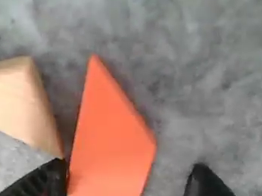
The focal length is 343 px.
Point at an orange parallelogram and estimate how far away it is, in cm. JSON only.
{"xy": [111, 148], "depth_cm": 10.5}
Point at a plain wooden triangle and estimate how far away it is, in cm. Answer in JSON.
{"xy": [5, 100], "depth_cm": 10.0}
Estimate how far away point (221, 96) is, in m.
0.102
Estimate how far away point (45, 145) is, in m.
0.108
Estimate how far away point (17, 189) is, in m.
0.105
